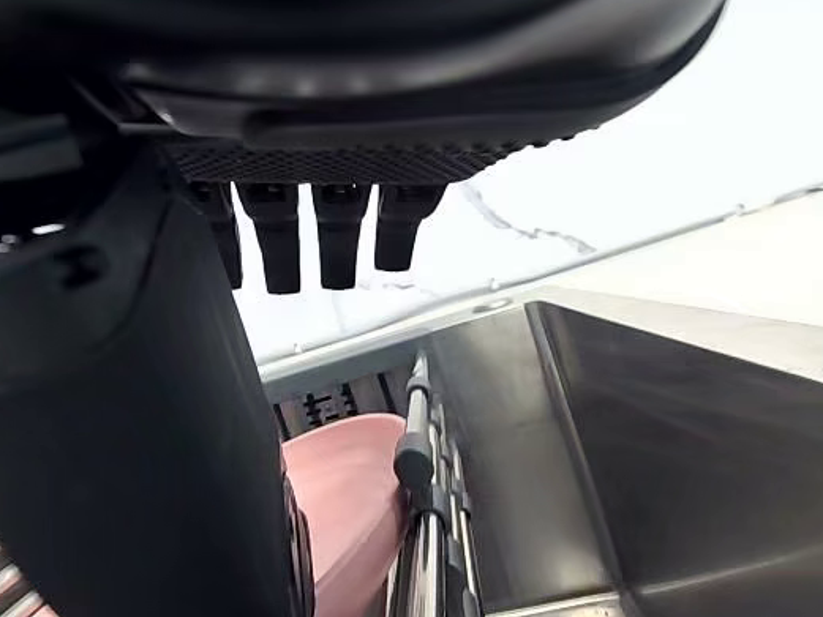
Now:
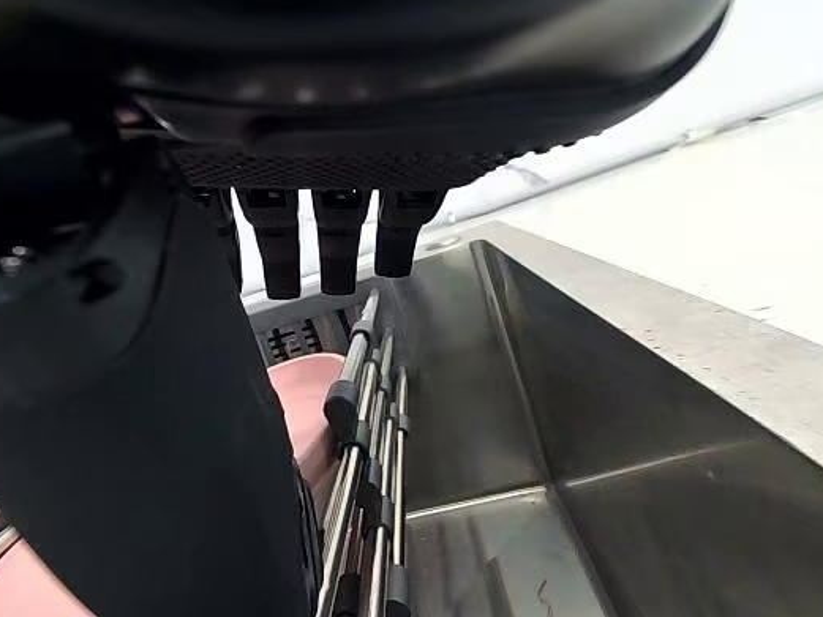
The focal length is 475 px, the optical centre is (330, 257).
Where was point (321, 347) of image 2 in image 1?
[358, 412]
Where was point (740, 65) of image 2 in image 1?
[814, 138]
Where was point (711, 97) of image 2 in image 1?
[785, 169]
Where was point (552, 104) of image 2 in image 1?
on the gripper
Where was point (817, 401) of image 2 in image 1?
out of view
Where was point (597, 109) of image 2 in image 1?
on the gripper
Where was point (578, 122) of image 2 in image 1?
on the gripper
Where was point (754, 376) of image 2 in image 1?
out of view
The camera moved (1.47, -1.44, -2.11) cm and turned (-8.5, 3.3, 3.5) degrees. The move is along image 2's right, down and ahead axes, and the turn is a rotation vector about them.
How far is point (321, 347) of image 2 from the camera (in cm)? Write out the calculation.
Same point in image 1: (358, 412)
Lens distortion: small
Corrected for the turn = (358, 412) rotated by (8.5, -3.3, -3.5) degrees = (337, 336)
Parallax in x = 337 - 321 = 16 px
Pixels from centre = 337 - 330 = 7 px
Depth = (focal length · move right - pixels from centre · move ahead) / parallax = (475 · 1.47 - 7 · (-2.11)) / 16 = (698.25 - (-14.77)) / 16 = 713.02 / 16 = 44.6 cm
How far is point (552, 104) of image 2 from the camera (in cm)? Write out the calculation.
Same point in image 1: it moves with the camera, so can't triangulate
Estimated depth ≈ 6.2 cm
